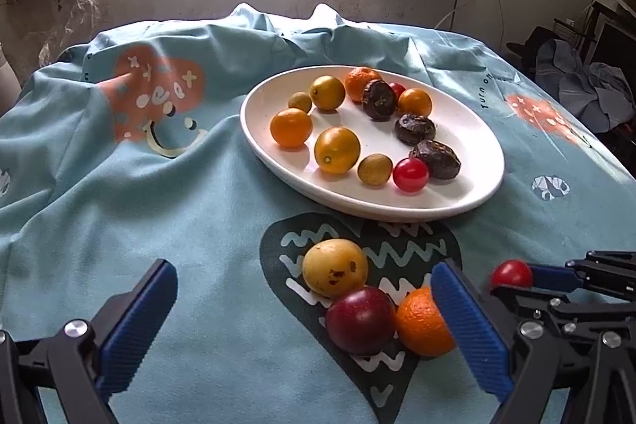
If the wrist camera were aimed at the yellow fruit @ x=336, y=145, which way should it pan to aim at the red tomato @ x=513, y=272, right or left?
right
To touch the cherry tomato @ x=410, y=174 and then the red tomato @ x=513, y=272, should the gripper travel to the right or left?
right
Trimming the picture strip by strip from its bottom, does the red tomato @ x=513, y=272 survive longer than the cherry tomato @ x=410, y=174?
no
